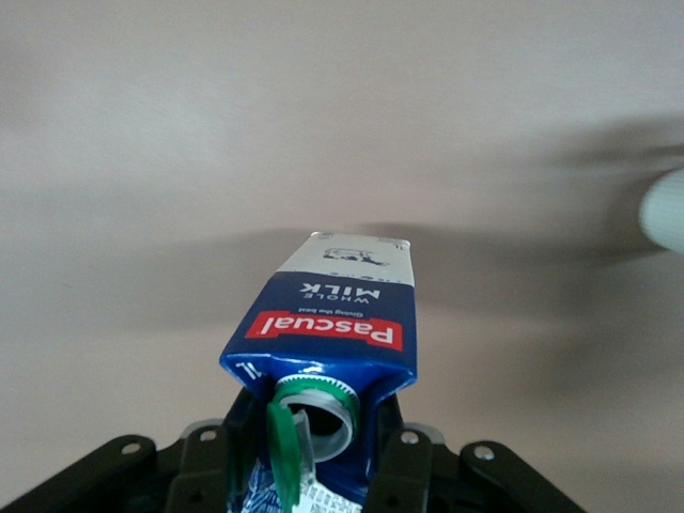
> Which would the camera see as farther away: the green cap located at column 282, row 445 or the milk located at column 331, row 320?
the milk
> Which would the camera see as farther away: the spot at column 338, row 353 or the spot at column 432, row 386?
the spot at column 432, row 386
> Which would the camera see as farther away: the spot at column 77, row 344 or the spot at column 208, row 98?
the spot at column 77, row 344
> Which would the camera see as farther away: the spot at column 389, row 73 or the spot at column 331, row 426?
the spot at column 389, row 73
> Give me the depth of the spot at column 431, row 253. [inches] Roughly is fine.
16 inches
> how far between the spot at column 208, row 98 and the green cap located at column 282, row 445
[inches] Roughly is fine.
13 inches
